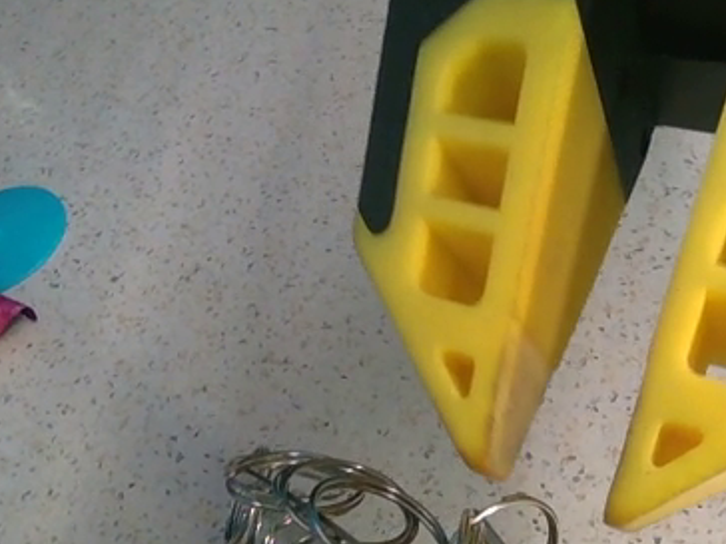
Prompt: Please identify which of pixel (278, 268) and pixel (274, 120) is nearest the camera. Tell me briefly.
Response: Pixel (278, 268), by the look of it.

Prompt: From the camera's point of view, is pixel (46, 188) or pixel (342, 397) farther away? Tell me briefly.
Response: Looks like pixel (46, 188).

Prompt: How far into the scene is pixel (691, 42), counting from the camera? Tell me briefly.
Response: Somewhere near 12.6cm.

